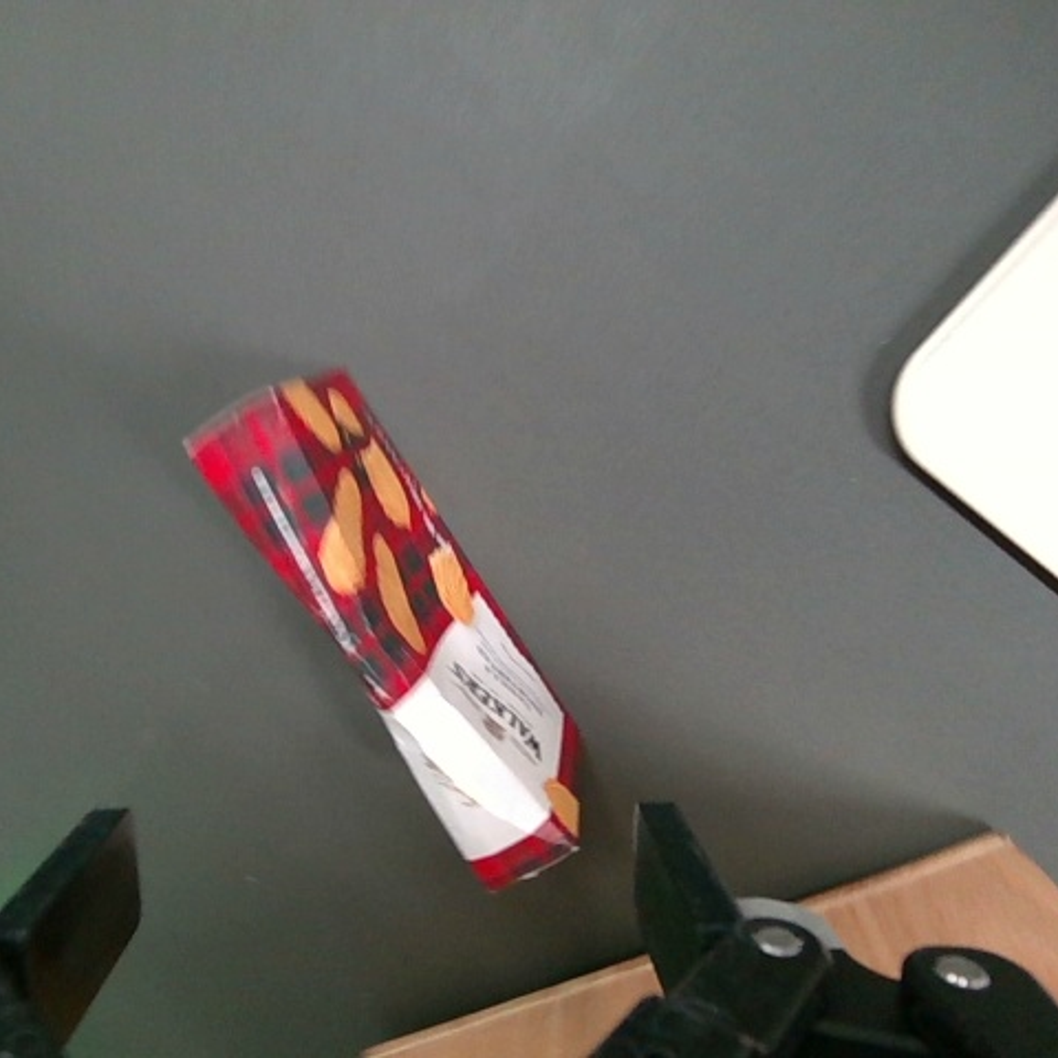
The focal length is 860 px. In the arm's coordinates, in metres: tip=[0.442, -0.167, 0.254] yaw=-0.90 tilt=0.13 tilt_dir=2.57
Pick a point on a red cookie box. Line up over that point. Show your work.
Red cookie box: pixel (393, 640)
Going straight down, the gripper lands at: (477, 543)
Error right in the picture: about -0.024 m
Error up in the picture: about -0.016 m
Picture right, in the arm's axes = (cos(yaw), sin(yaw)) = (cos(-0.90), sin(-0.90)) = (0.622, -0.783)
Picture up, in the arm's axes = (-sin(yaw), cos(yaw)) = (0.783, 0.622)
Move = error right * picture right + error up * picture up = -0.024 * (0.622, -0.783) + (-0.016) * (0.783, 0.622) = (-0.027, 0.009) m
New position = tip + move = (0.442, -0.167) + (-0.027, 0.009) = (0.415, -0.158) m
Length of the move = sqrt((-0.027)^2 + 0.009^2) = 0.028 m
Lined up before the move (within 0.02 m)? 0.028 >= 0.02, so no
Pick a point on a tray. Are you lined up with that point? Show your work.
Tray: pixel (1054, 422)
Going straight down, the gripper lands at: (477, 543)
Error right in the picture: about 0.246 m
Error up in the picture: about 0.058 m
Picture right, in the arm's axes = (cos(yaw), sin(yaw)) = (cos(-0.90), sin(-0.90)) = (0.622, -0.783)
Picture up, in the arm's axes = (-sin(yaw), cos(yaw)) = (0.783, 0.622)
Move = error right * picture right + error up * picture up = 0.246 * (0.622, -0.783) + 0.058 * (0.783, 0.622) = (0.198, -0.157) m
New position = tip + move = (0.442, -0.167) + (0.198, -0.157) = (0.640, -0.324) m
Length of the move = sqrt(0.198^2 + (-0.157)^2) = 0.253 m
Lined up (within 0.02 m)? 0.253 >= 0.02, so no
